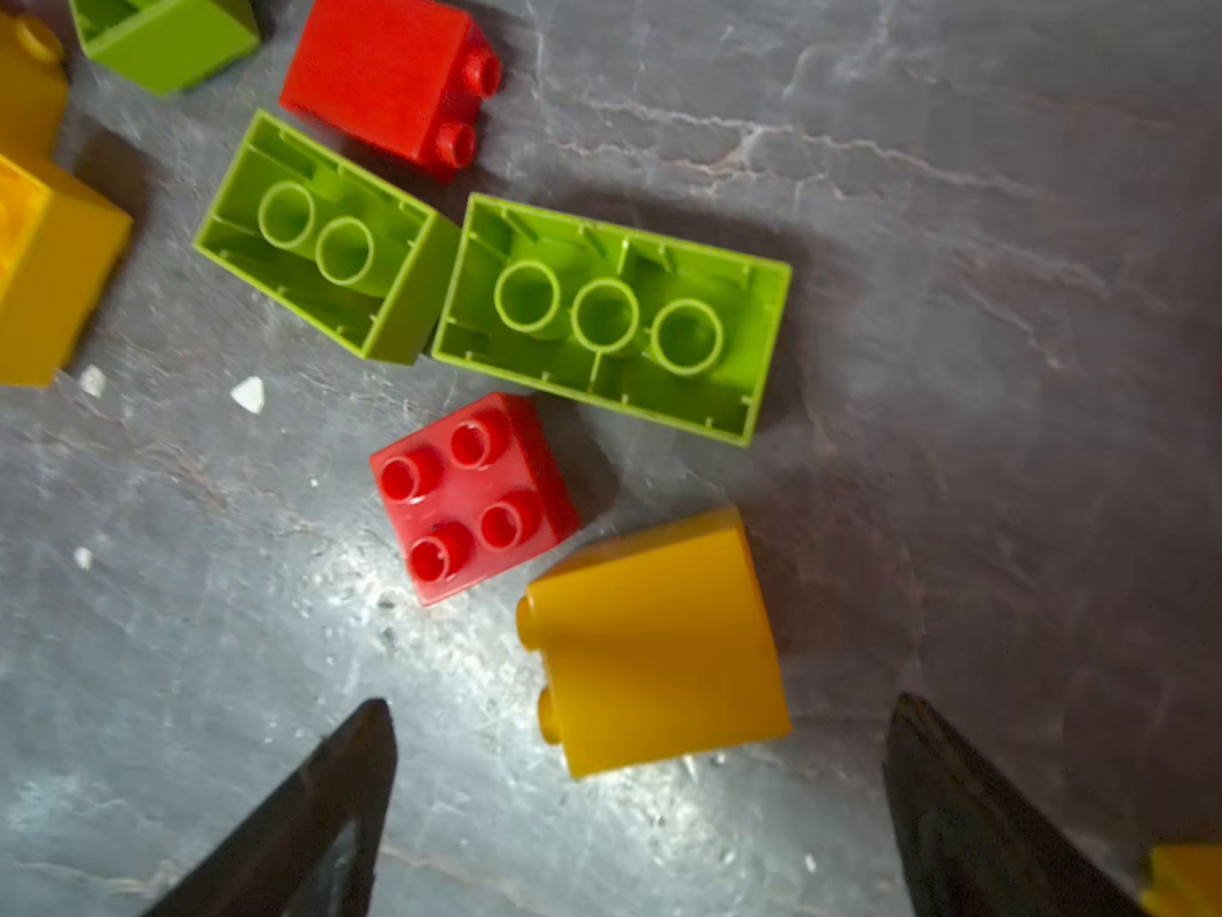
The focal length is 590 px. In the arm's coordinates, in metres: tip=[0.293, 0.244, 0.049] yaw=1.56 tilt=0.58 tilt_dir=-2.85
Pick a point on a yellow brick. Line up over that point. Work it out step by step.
Yellow brick: pixel (644, 621)
Where the gripper would land: (633, 718)
Gap right in the picture ≈ 0.002 m
Gap up in the picture ≈ 0.015 m
Picture right, in the arm's axes = (cos(yaw), sin(yaw)) = (cos(1.56), sin(1.56)) = (0.011, 1.000)
Picture up, in the arm's axes = (-sin(yaw), cos(yaw)) = (-1.000, 0.011)
Move = gap right × picture right + gap up × picture up = 0.002 × (0.011, 1.000) + 0.015 × (-1.000, 0.011) = (-0.015, 0.002) m
New position = tip + move = (0.293, 0.244) + (-0.015, 0.002) = (0.278, 0.246) m
Length of the move = √((-0.015)² + 0.002²) = 0.015 m
Lined up before moving (within 0.02 m)? 0.015 < 0.02, so yes
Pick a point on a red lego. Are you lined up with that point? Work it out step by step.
Red lego: pixel (392, 68)
Where the gripper would land: (633, 718)
Gap right in the picture ≈ -0.054 m
Gap up in the picture ≈ 0.121 m
Picture right, in the arm's axes = (cos(yaw), sin(yaw)) = (cos(1.56), sin(1.56)) = (0.011, 1.000)
Picture up, in the arm's axes = (-sin(yaw), cos(yaw)) = (-1.000, 0.011)
Move = gap right × picture right + gap up × picture up = -0.054 × (0.011, 1.000) + 0.121 × (-1.000, 0.011) = (-0.122, -0.053) m
New position = tip + move = (0.293, 0.244) + (-0.122, -0.053) = (0.171, 0.191) m
Length of the move = √((-0.122)² + (-0.053)²) = 0.133 m
Lined up (within 0.02 m)? 0.133 ≥ 0.02, so no
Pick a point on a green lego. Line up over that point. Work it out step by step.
Green lego: pixel (603, 314)
Where the gripper would land: (633, 718)
Gap right in the picture ≈ -0.008 m
Gap up in the picture ≈ 0.069 m
Picture right, in the arm's axes = (cos(yaw), sin(yaw)) = (cos(1.56), sin(1.56)) = (0.011, 1.000)
Picture up, in the arm's axes = (-sin(yaw), cos(yaw)) = (-1.000, 0.011)
Move = gap right × picture right + gap up × picture up = -0.008 × (0.011, 1.000) + 0.069 × (-1.000, 0.011) = (-0.069, -0.007) m
New position = tip + move = (0.293, 0.244) + (-0.069, -0.007) = (0.224, 0.237) m
Length of the move = √((-0.069)² + (-0.007)²) = 0.069 m
Lined up before moving (within 0.02 m)? 0.069 ≥ 0.02, so no
